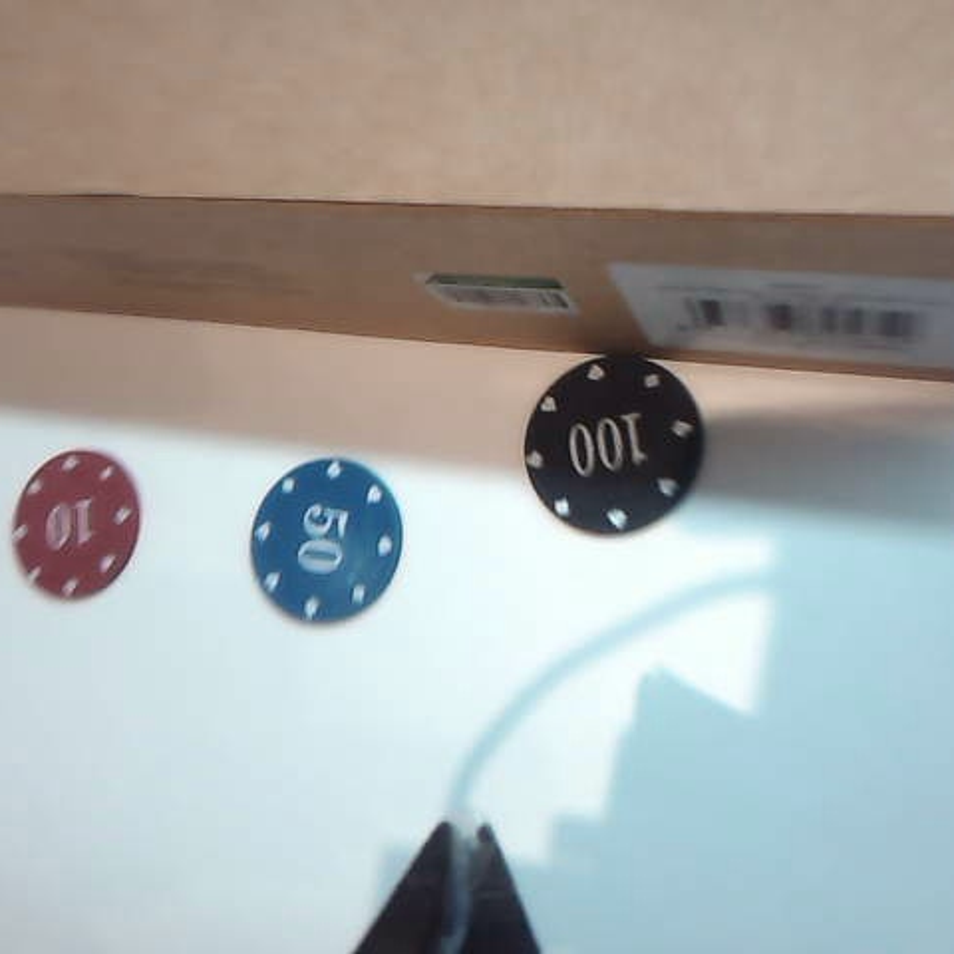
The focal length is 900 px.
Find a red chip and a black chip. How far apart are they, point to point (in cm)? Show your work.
Red chip: at (74, 521), depth ≈ 22.9 cm
Black chip: at (611, 444), depth ≈ 18.8 cm
Offset across the image ≈ 13.4 cm
Depth offset = 22.9 - 18.8 = 4.1 cm
Total distance = √(offset across the image² + depth offset²) = √(13.4² + 4.1²) = 14.0 cm
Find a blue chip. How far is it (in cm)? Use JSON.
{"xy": [326, 539], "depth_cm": 20.5}
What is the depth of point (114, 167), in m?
0.152
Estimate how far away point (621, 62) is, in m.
0.124
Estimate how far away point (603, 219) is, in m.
0.126
